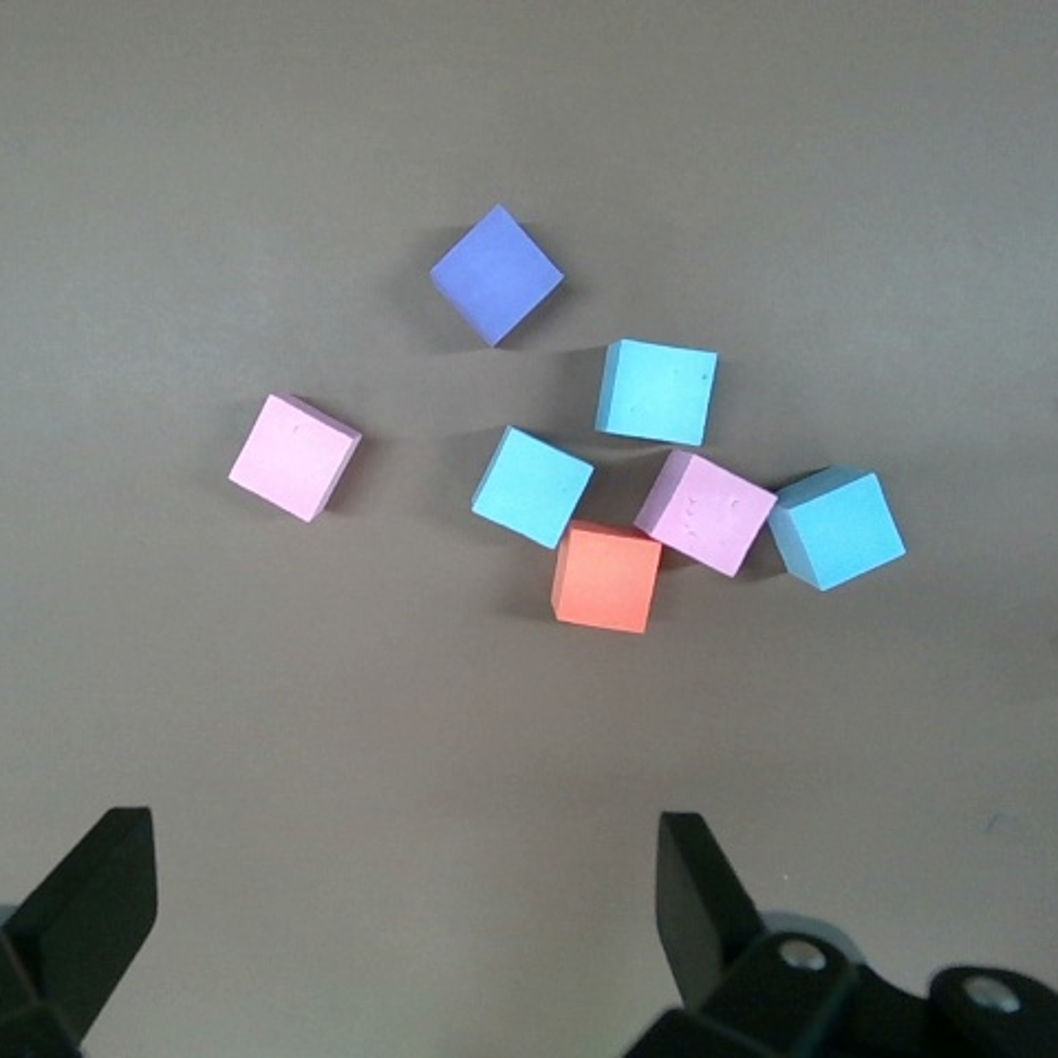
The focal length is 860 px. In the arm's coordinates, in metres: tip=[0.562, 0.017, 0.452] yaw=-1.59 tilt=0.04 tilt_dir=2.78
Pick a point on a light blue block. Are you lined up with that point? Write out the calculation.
Light blue block: at (532, 486)
Where the gripper would land: (453, 544)
Offset right in the image ~ 0.053 m
Offset up in the image ~ 0.046 m
Image right, in the arm's axes = (cos(yaw), sin(yaw)) = (cos(-1.59), sin(-1.59)) = (-0.019, -1.000)
Image up, in the arm's axes = (-sin(yaw), cos(yaw)) = (1.000, -0.019)
Move = offset right * image right + offset up * image up = 0.053 * (-0.019, -1.000) + 0.046 * (1.000, -0.019) = (0.045, -0.054) m
Goal = tip + move = (0.562, 0.017) + (0.045, -0.054) = (0.607, -0.037) m
Length of the move = sqrt(0.045**2 + (-0.054)**2) = 0.070 m
Lined up (within 0.02 m)? 0.070 >= 0.02, so no
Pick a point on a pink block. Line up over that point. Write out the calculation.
Pink block: at (298, 450)
Where the gripper would land: (453, 544)
Offset right in the image ~ -0.097 m
Offset up in the image ~ 0.071 m
Image right, in the arm's axes = (cos(yaw), sin(yaw)) = (cos(-1.59), sin(-1.59)) = (-0.019, -1.000)
Image up, in the arm's axes = (-sin(yaw), cos(yaw)) = (1.000, -0.019)
Move = offset right * image right + offset up * image up = -0.097 * (-0.019, -1.000) + 0.071 * (1.000, -0.019) = (0.073, 0.096) m
Goal = tip + move = (0.562, 0.017) + (0.073, 0.096) = (0.635, 0.113) m
Length of the move = sqrt(0.073**2 + 0.096**2) = 0.121 m
Lined up already (within 0.02 m)? 0.121 >= 0.02, so no
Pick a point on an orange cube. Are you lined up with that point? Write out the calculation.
Orange cube: at (607, 567)
Where the gripper would land: (453, 544)
Offset right in the image ~ 0.102 m
Offset up in the image ~ -0.009 m
Image right, in the arm's axes = (cos(yaw), sin(yaw)) = (cos(-1.59), sin(-1.59)) = (-0.019, -1.000)
Image up, in the arm's axes = (-sin(yaw), cos(yaw)) = (1.000, -0.019)
Move = offset right * image right + offset up * image up = 0.102 * (-0.019, -1.000) + (-0.009) * (1.000, -0.019) = (-0.011, -0.102) m
Goal = tip + move = (0.562, 0.017) + (-0.011, -0.102) = (0.551, -0.085) m
Length of the move = sqrt((-0.011)**2 + (-0.102)**2) = 0.103 m
Lined up (within 0.02 m)? 0.103 >= 0.02, so no
